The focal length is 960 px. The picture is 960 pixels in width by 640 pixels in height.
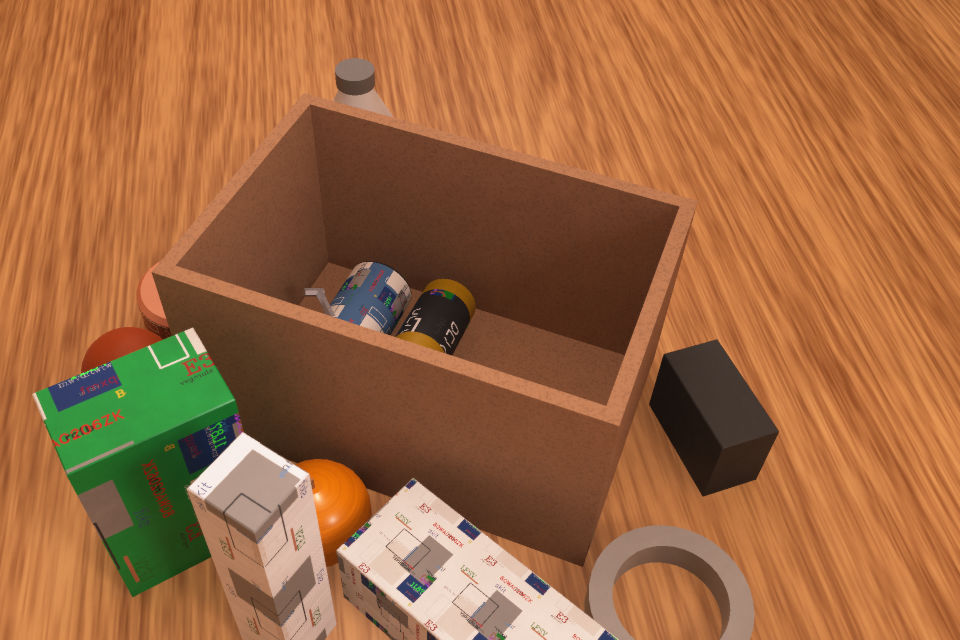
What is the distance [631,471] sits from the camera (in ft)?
2.340

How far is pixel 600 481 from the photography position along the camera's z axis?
579 mm

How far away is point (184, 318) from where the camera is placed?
620 mm

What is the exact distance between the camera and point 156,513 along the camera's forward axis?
1.928 ft

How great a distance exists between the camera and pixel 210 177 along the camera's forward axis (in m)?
0.907

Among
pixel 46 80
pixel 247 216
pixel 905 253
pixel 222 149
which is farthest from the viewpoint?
pixel 46 80

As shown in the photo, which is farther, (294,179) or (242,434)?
(294,179)

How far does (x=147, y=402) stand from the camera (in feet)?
1.813

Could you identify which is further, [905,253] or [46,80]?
[46,80]

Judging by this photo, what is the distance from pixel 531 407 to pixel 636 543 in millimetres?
159

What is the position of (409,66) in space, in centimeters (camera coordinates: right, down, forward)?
(-7.6, -27.2, 103.5)

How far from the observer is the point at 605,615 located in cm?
61.4

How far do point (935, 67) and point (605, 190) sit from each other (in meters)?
0.614

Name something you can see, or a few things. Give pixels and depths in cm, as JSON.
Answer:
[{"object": "box", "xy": [265, 542], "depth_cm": 47.9}]

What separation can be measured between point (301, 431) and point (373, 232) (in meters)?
0.193

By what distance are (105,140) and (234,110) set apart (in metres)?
0.127

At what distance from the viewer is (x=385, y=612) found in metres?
0.597

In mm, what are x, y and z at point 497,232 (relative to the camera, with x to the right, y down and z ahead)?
(13, -67, 734)
